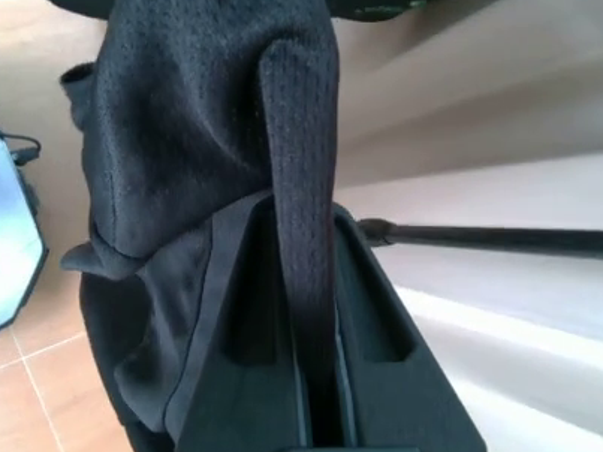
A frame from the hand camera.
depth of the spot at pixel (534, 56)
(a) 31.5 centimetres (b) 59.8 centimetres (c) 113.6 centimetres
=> (b)
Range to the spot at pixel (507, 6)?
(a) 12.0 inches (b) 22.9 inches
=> (b)
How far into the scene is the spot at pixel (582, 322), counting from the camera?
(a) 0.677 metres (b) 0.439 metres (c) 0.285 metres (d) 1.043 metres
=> (a)
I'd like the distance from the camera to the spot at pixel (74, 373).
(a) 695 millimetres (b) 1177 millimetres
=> (b)
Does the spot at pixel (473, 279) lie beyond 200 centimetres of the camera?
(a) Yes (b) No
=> (b)
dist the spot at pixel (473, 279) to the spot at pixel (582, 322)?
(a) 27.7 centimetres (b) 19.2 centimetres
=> (b)
